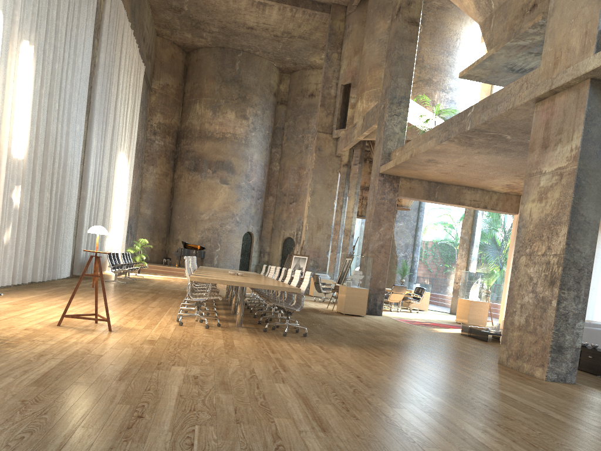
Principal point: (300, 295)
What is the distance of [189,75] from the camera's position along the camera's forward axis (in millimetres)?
26918

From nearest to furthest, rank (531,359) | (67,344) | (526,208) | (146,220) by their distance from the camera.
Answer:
(67,344) < (531,359) < (526,208) < (146,220)

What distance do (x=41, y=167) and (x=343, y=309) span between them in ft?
24.7

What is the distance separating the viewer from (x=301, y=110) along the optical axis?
27556 millimetres

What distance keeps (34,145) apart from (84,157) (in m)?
4.51

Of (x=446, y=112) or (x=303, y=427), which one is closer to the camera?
(x=303, y=427)

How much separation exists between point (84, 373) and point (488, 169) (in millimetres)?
10521

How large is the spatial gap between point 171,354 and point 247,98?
2359 cm

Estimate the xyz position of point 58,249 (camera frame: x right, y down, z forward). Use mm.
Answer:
(-5727, -1088, 12202)

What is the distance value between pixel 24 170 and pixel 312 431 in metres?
8.74

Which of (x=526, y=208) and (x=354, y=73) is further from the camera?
(x=354, y=73)

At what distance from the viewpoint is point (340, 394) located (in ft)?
15.0

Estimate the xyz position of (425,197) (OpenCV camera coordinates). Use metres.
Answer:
(3.44, -2.69, 14.23)

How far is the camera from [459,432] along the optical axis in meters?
3.83

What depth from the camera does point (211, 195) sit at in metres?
26.4

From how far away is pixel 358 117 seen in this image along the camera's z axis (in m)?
18.3

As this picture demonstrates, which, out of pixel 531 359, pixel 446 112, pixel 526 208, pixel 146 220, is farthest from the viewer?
pixel 146 220

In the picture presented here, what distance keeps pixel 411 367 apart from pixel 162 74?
2436cm

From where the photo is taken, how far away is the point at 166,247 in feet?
91.4

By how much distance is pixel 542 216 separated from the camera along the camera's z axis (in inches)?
279

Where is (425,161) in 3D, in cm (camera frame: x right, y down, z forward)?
(290, -310, 1192)

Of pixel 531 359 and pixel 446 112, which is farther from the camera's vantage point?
pixel 446 112

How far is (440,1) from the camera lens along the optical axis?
1669 centimetres
